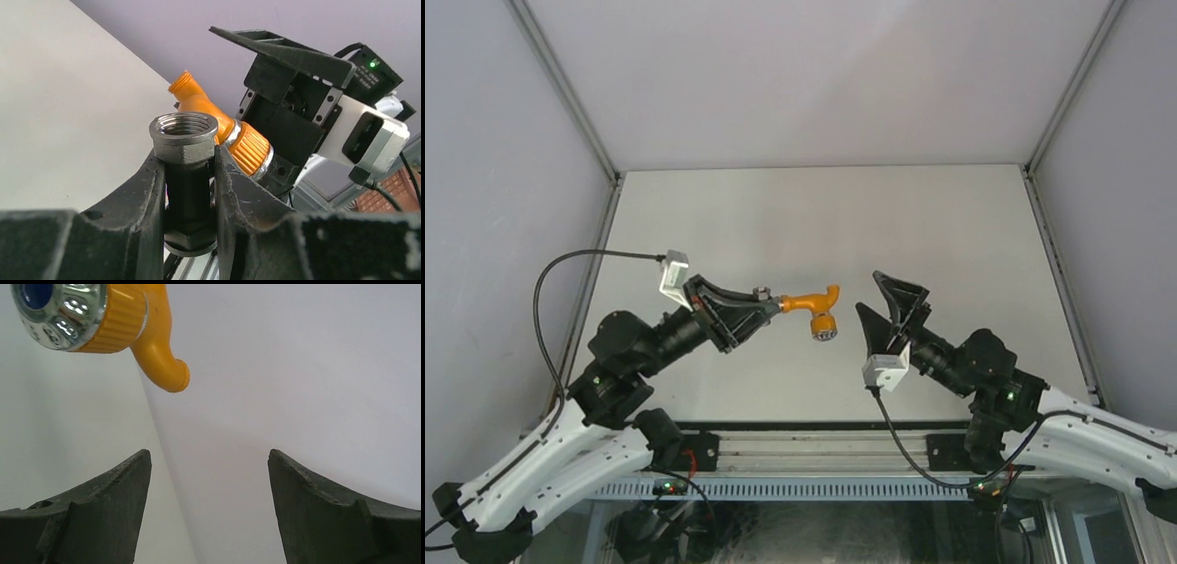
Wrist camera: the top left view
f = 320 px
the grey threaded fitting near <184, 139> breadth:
2.3 centimeters
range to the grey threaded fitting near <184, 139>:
11.4 centimeters
